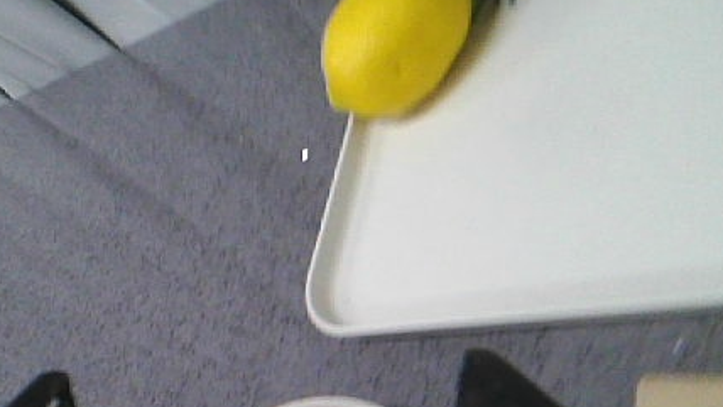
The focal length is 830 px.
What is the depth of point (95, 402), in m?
0.482
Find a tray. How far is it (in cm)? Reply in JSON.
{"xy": [602, 164], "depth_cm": 33.3}
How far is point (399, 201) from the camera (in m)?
0.399
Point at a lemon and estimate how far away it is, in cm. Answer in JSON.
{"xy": [399, 26], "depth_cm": 40.1}
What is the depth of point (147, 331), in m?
0.485
